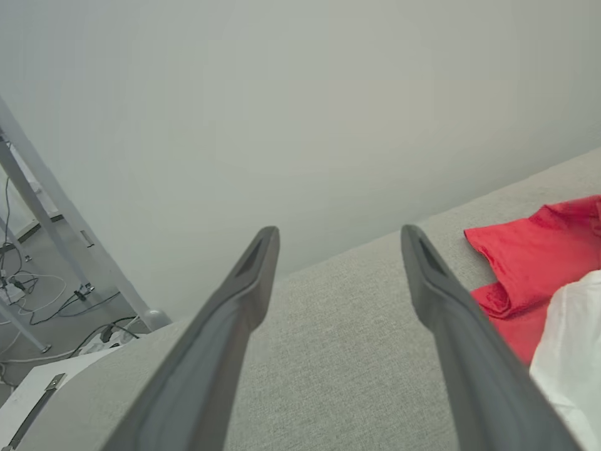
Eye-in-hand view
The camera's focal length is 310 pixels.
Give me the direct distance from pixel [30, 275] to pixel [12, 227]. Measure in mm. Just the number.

1083

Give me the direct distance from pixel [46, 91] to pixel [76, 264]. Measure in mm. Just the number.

1125

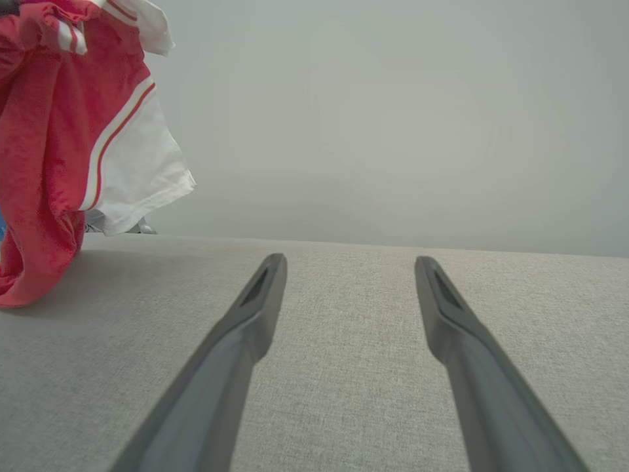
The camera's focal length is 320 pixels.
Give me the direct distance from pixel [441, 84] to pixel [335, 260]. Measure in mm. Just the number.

333

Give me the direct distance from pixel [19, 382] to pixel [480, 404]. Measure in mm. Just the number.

355

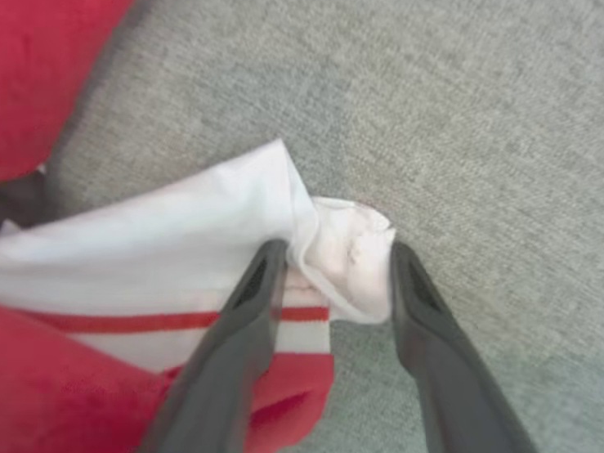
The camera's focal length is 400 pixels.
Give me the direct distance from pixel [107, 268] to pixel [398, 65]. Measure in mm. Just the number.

86

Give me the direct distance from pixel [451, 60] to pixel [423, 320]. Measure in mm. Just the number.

61

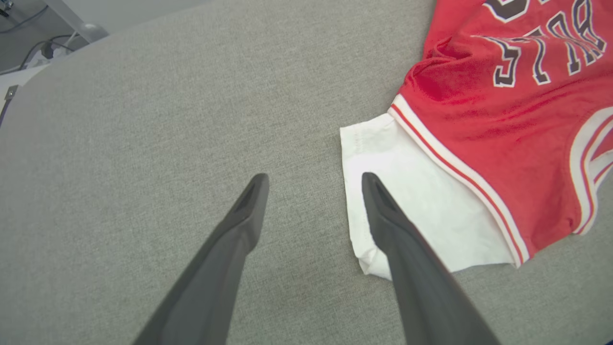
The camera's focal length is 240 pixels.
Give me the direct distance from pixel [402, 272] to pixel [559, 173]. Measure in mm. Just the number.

219

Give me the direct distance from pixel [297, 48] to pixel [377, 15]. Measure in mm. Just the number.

101

